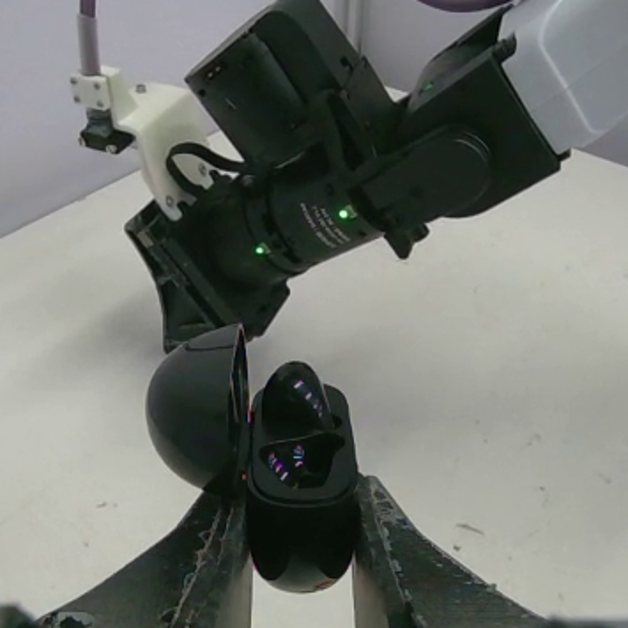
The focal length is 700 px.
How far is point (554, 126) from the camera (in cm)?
29.0
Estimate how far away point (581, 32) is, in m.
0.267
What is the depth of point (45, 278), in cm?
56.4
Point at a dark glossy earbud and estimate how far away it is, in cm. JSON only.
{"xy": [200, 388], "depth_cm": 12.4}
